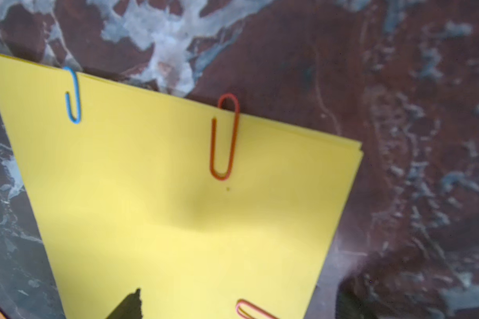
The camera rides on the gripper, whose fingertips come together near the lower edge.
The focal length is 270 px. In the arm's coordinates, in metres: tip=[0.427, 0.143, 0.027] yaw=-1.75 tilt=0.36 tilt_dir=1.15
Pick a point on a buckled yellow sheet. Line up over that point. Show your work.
Buckled yellow sheet: at (185, 234)
Going straight down, the gripper lands at: (250, 278)
Offset right in the image ≈ -0.029 m
Offset up in the image ≈ 0.012 m
Image right, in the arm's axes = (cos(yaw), sin(yaw)) = (cos(-1.75), sin(-1.75)) = (-0.178, -0.984)
Image up, in the arm's axes = (-sin(yaw), cos(yaw)) = (0.984, -0.178)
Move = offset right × image right + offset up × image up = -0.029 × (-0.178, -0.984) + 0.012 × (0.984, -0.178) = (0.017, 0.026) m
Target = tip + move = (0.427, 0.143) + (0.017, 0.026) = (0.444, 0.169) m
Distance to move = √(0.017² + 0.026²) = 0.031 m
Already lined up (within 0.02 m)? 0.031 ≥ 0.02, so no
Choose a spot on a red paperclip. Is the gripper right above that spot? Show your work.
Red paperclip: at (225, 136)
Going straight down, the gripper lands at: (250, 278)
Offset right in the image ≈ -0.009 m
Offset up in the image ≈ 0.055 m
Image right, in the arm's axes = (cos(yaw), sin(yaw)) = (cos(-1.75), sin(-1.75)) = (-0.178, -0.984)
Image up, in the arm's axes = (-sin(yaw), cos(yaw)) = (0.984, -0.178)
Move = offset right × image right + offset up × image up = -0.009 × (-0.178, -0.984) + 0.055 × (0.984, -0.178) = (0.056, -0.001) m
Target = tip + move = (0.427, 0.143) + (0.056, -0.001) = (0.483, 0.142) m
Distance to move = √(0.056² + (-0.001)²) = 0.056 m
Lined up (within 0.02 m)? 0.056 ≥ 0.02, so no
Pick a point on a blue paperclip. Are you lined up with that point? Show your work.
Blue paperclip: at (73, 95)
Going straight down, the gripper lands at: (250, 278)
Offset right in the image ≈ -0.075 m
Offset up in the image ≈ 0.064 m
Image right, in the arm's axes = (cos(yaw), sin(yaw)) = (cos(-1.75), sin(-1.75)) = (-0.178, -0.984)
Image up, in the arm's axes = (-sin(yaw), cos(yaw)) = (0.984, -0.178)
Move = offset right × image right + offset up × image up = -0.075 × (-0.178, -0.984) + 0.064 × (0.984, -0.178) = (0.076, 0.062) m
Target = tip + move = (0.427, 0.143) + (0.076, 0.062) = (0.503, 0.205) m
Distance to move = √(0.076² + 0.062²) = 0.098 m
Lined up (within 0.02 m)? 0.098 ≥ 0.02, so no
